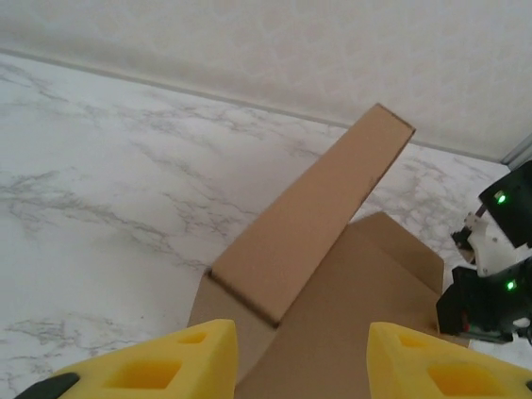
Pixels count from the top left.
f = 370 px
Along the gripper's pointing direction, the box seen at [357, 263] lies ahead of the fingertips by 29 cm.
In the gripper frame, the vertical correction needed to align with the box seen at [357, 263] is 18 cm down.
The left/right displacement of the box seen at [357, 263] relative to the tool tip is 6 cm to the right.
